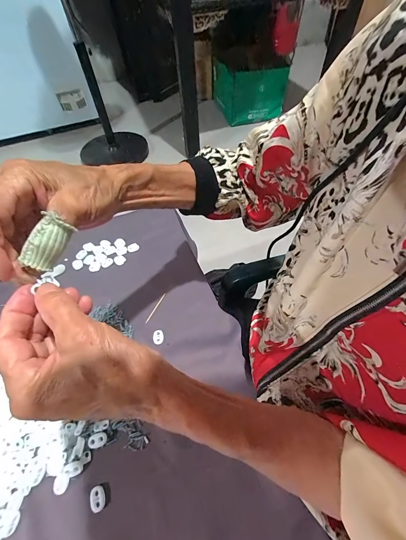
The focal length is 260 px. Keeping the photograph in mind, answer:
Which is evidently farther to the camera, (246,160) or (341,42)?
(341,42)

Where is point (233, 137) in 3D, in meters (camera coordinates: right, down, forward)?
(0.208, -0.905, 1.782)

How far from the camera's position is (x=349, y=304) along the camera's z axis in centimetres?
23.0

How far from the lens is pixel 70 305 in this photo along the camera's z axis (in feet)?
0.53

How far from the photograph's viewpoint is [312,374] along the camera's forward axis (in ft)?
0.96

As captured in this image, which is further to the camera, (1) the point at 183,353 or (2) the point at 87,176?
(1) the point at 183,353

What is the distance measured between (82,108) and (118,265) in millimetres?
1737

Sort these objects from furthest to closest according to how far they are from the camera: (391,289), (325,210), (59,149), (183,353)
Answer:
(59,149)
(183,353)
(325,210)
(391,289)

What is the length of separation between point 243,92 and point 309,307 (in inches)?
68.35

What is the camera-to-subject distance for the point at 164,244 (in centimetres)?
52.0

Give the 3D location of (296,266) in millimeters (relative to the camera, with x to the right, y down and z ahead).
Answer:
(115, -5, 321)

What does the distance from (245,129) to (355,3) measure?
0.76 m

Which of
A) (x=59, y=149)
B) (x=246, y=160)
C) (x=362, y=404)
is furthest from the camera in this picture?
(x=59, y=149)

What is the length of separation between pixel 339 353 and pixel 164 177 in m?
0.25

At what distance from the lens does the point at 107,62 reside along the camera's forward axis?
2.15 m

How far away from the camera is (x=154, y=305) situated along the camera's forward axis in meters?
0.44

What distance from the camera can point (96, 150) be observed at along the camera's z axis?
61.85 inches

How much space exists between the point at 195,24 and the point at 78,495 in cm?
151.4

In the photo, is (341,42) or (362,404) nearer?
(362,404)

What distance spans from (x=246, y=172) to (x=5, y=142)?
2007 mm

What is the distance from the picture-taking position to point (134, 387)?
0.15 metres

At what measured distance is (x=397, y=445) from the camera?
0.575ft

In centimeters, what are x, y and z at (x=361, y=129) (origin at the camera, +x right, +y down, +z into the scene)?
(13.2, -11.8, 21.8)
